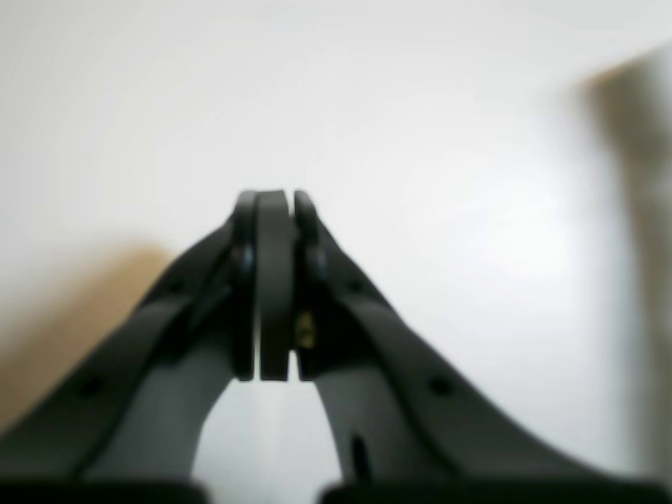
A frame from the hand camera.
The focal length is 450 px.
Operator: Depth reading at point x=383, y=12, in mm?
Robot: 181 mm.
Operator: Depth reading at point x=196, y=327, in mm?
Robot: 79 mm.
Operator: Depth reading at point x=41, y=151, in mm?
Robot: 172 mm.
Operator: Depth reading at point x=209, y=316, in mm?
Robot: 84 mm.
Operator: Depth reading at point x=64, y=132, in mm?
Robot: 173 mm.
